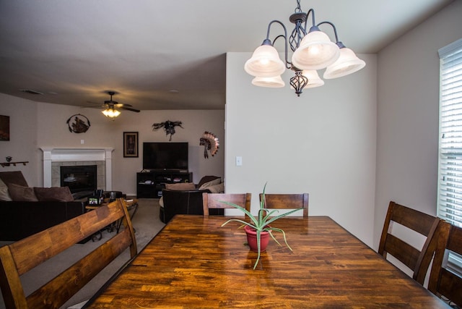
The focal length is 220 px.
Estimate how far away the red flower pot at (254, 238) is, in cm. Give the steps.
Endpoints: (246, 236), (269, 236)
Real size ≈ 12.0 cm
Apparent size = 269 - 246 = 23 px
Distance from the camera = focal length * real size / apparent size = 220 * 12.0 / 23 = 114.8 cm
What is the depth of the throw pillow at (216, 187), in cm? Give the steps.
Endpoints: (207, 188), (224, 185)
Real size ≈ 28.2 cm
Apparent size = sqrt((224 - 207)^2 + (188 - 185)^2) = 17 px
Distance from the camera = focal length * real size / apparent size = 220 * 28.2 / 17 = 364.9 cm
